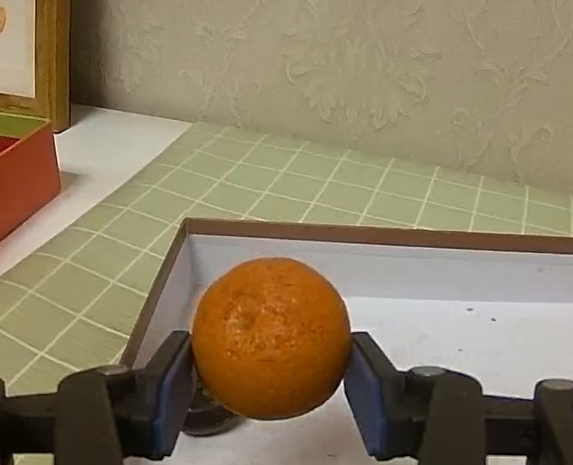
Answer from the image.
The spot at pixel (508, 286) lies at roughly 33.6 centimetres from the camera.
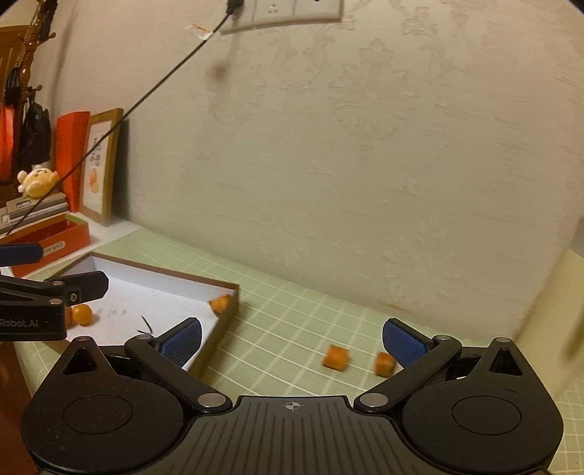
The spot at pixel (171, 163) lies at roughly 61.8 centimetres from the camera.
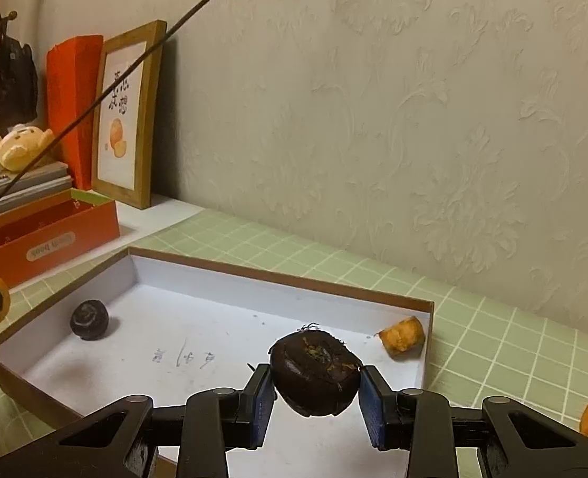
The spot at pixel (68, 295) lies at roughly 34.3 centimetres from the camera.
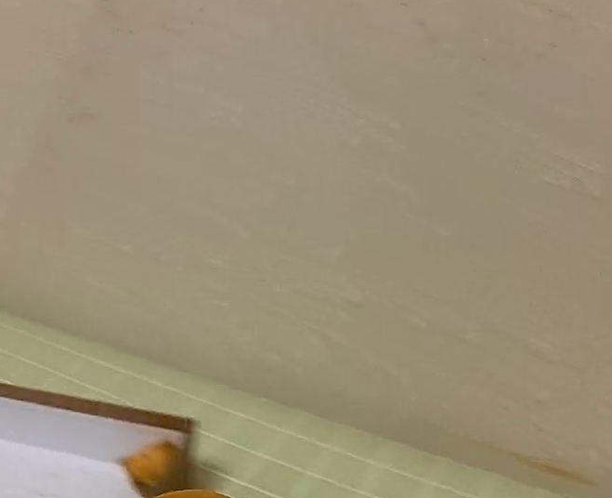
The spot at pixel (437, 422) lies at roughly 51.9 centimetres from the camera.
